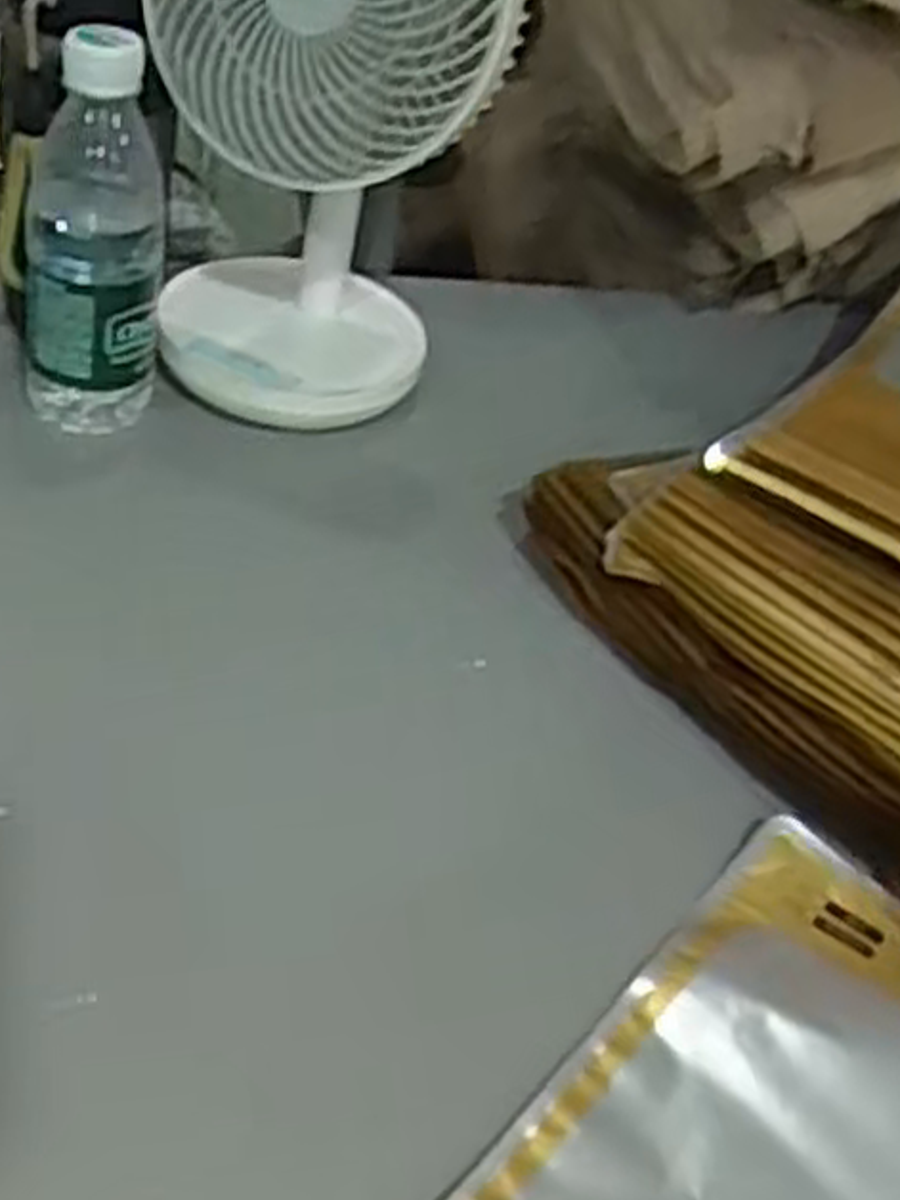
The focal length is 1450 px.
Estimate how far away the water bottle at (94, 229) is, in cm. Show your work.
Opposite edges: (94, 25), (94, 434)
Physical size ≈ 18.2 cm
Size in the image = 434 - 25 = 409 px
Distance = focal length * physical size / size in the image = 1450 * 18.2 / 409 = 64.5 cm
